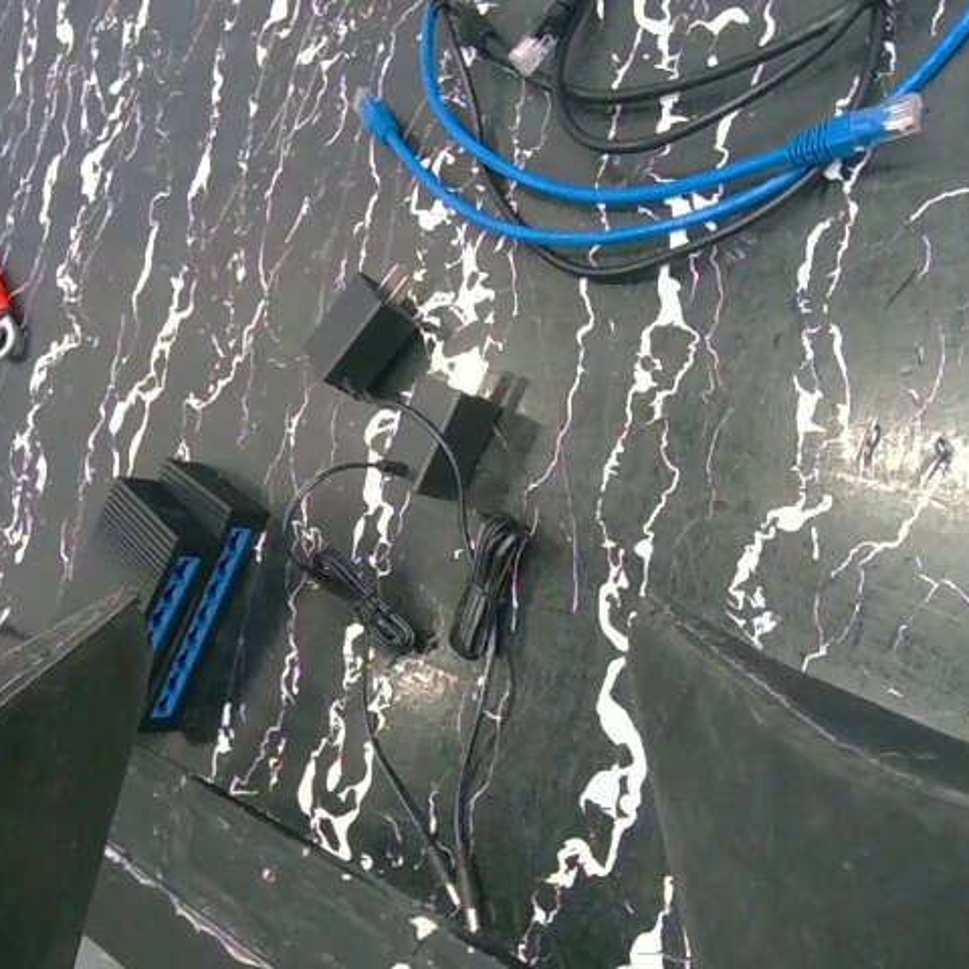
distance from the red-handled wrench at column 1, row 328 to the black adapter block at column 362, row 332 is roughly 37 cm
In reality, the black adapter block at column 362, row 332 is 5 cm wide.
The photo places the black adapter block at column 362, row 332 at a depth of 41 cm.
